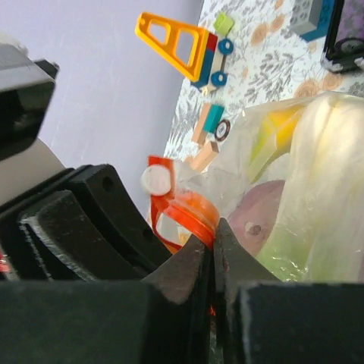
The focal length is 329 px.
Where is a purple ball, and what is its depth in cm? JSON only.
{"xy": [262, 216], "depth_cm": 18.8}
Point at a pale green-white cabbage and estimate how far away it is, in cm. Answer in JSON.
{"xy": [338, 174], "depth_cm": 17.8}
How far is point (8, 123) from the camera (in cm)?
12.6
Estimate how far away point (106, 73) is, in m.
0.733
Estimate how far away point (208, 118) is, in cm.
58.4
